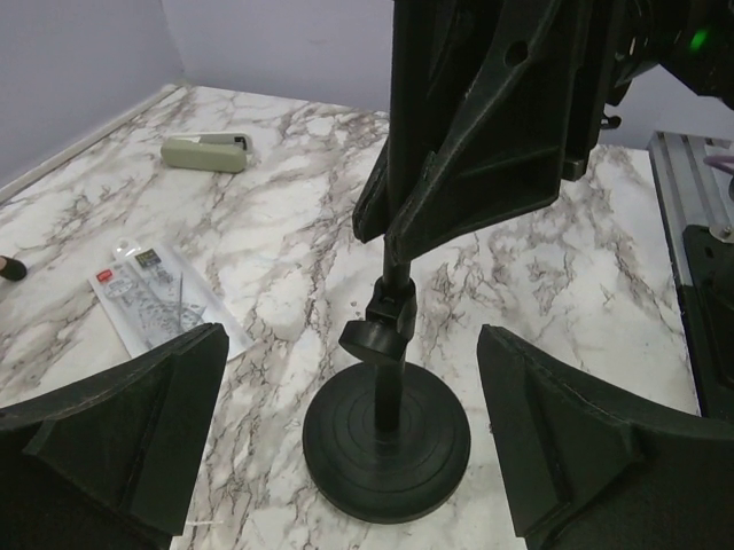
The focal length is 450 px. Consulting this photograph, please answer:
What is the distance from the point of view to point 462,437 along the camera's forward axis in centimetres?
29.7

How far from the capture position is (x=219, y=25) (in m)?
0.693

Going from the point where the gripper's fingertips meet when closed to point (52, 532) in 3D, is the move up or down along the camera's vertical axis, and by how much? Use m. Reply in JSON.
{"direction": "down", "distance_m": 0.021}

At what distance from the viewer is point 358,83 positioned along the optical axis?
26.68 inches

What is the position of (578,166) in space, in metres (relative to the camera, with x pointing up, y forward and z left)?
(0.049, 0.192, -0.089)

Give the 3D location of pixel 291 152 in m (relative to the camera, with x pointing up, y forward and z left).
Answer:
(0.165, 0.579, 0.102)

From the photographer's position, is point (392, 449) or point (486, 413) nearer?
point (392, 449)

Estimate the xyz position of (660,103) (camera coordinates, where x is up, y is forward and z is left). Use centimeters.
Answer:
(22.9, 57.5, -37.4)

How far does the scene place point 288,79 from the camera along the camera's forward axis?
715 mm

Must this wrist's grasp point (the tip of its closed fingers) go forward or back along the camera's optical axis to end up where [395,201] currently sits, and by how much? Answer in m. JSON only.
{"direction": "forward", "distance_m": 0.020}

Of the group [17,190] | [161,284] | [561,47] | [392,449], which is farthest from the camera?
[17,190]

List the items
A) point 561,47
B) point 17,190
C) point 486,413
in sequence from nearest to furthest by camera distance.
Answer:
point 561,47 < point 486,413 < point 17,190

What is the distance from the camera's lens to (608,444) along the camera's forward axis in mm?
69

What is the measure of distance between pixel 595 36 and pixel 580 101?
0.024 meters

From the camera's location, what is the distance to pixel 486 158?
0.175 m

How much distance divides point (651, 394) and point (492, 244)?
191 mm

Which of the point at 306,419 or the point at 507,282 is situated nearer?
the point at 306,419

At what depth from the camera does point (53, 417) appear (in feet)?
0.239

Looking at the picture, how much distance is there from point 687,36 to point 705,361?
0.804 ft

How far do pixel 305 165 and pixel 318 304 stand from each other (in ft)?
0.761

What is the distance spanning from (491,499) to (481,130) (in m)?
0.226

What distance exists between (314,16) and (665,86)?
477mm

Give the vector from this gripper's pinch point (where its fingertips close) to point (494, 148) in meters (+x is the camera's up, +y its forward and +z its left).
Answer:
(0.070, 0.026, -0.055)

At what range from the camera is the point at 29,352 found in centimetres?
35.7

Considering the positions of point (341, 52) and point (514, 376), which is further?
point (341, 52)

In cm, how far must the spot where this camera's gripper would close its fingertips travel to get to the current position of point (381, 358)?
5.2

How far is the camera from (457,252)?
1.448 feet
